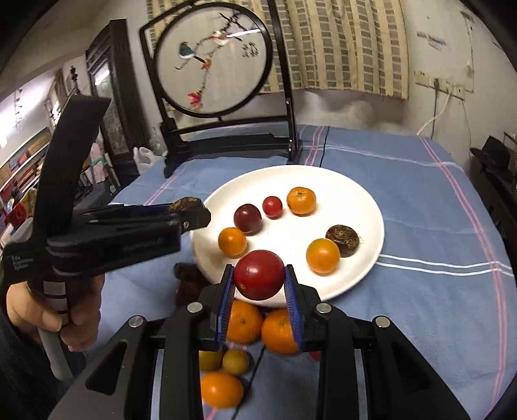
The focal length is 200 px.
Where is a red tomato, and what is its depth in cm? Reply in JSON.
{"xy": [259, 274], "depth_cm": 10.7}
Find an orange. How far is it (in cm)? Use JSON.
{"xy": [277, 333], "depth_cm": 14.7}
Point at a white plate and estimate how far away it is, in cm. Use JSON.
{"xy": [343, 202], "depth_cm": 28.4}
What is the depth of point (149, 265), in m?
0.267
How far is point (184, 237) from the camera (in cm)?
30.0
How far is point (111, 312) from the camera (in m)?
0.207
